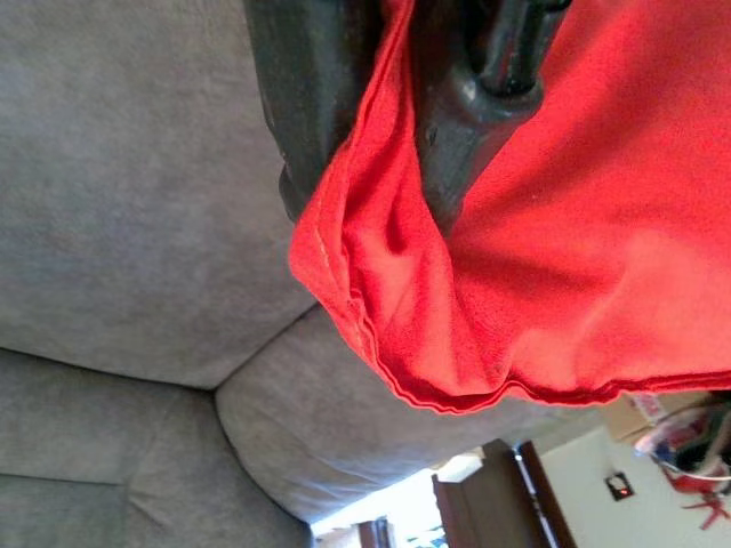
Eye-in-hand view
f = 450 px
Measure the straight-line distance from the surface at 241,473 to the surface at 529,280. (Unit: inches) Around 23.9 inches
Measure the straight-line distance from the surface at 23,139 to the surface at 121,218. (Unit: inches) Around 3.4 inches
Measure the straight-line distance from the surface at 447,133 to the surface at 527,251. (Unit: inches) Around 2.2 inches
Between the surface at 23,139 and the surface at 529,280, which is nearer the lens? The surface at 529,280
